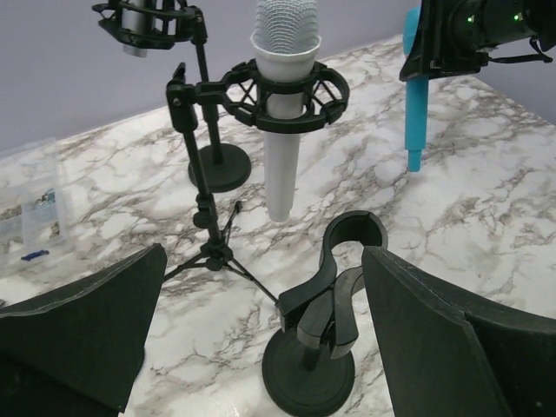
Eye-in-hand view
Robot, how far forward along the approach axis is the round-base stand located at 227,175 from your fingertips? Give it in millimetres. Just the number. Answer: 335
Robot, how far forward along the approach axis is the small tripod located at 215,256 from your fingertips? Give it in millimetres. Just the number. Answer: 152
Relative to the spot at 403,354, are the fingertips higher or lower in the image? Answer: higher
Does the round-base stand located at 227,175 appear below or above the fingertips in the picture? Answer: above
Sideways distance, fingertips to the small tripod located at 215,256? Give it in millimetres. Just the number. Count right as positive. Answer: -76
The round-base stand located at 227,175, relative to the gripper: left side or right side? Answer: left
